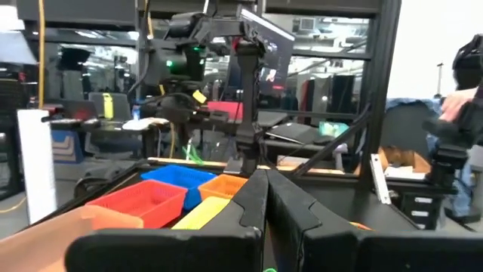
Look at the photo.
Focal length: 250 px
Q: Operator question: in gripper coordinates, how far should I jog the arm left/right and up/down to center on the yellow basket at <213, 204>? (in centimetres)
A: left: 7.0 cm, then down: 23.0 cm
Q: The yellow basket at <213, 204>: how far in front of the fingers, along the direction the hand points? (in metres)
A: ~0.310 m
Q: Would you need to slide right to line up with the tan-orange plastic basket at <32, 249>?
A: no
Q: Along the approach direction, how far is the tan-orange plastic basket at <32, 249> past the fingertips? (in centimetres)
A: ~16.2 cm
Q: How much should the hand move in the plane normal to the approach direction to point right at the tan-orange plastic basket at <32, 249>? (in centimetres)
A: left: 29.9 cm, then down: 20.0 cm
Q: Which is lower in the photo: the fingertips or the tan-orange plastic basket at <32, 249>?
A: the tan-orange plastic basket at <32, 249>
